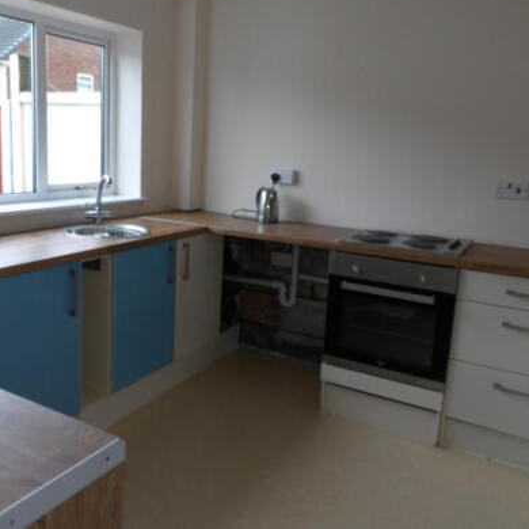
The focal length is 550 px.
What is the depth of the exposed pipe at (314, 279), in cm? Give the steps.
Edge pixels: (297, 276), (328, 282)
Real size ≈ 19.3 cm
Size in the image = √((328 - 297)² + (282 - 276)²) = 32 px
Depth = focal length × real size / size in the image = 550 × 19.3 / 32 = 331.7 cm
